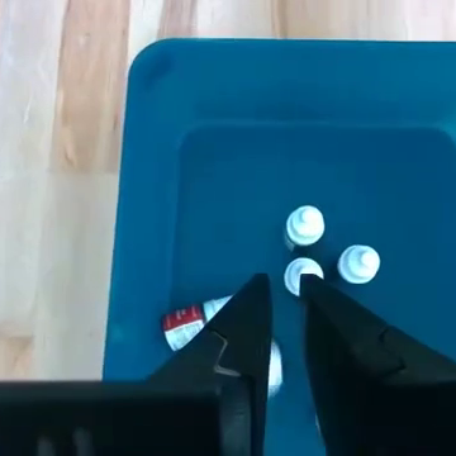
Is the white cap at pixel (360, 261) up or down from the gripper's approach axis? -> It's down.
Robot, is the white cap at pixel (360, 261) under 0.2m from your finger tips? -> yes
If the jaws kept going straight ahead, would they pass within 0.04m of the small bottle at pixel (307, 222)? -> yes
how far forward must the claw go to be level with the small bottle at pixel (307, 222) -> The small bottle at pixel (307, 222) is 86mm ahead.
